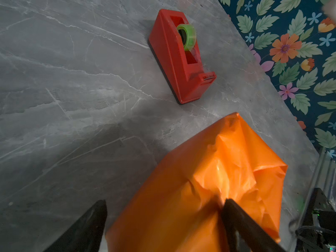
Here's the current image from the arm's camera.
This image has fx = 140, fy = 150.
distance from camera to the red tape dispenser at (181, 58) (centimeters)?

The depth is 24 cm.

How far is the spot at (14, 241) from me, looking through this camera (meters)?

About 0.13 m.

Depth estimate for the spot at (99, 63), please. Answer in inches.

9 in, roughly.

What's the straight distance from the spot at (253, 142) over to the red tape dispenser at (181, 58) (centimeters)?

It comes to 18 cm.

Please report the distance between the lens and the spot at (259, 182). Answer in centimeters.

Its depth is about 11 cm.

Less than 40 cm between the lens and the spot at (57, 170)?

Yes.

